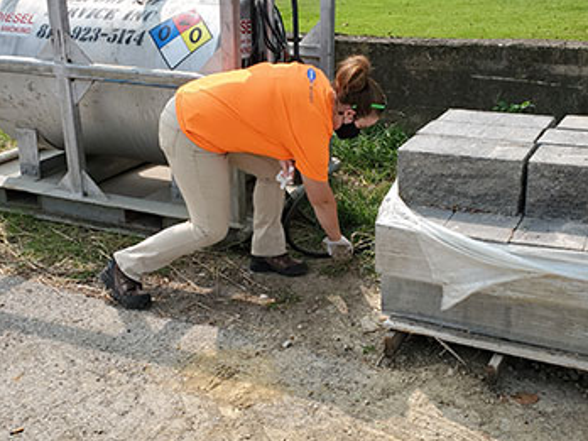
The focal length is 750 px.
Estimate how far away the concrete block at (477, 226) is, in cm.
366.4
